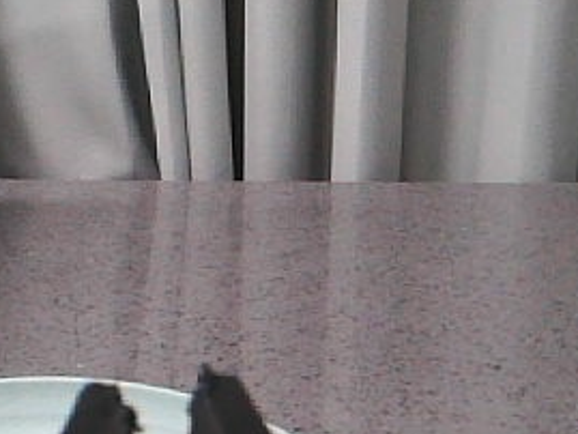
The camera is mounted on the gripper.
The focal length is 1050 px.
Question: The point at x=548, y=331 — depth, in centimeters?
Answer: 46.6

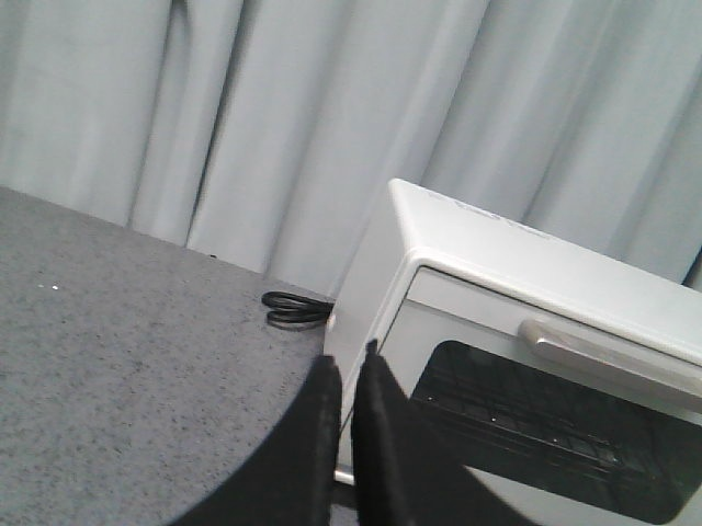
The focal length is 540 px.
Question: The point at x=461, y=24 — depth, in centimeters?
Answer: 58.8

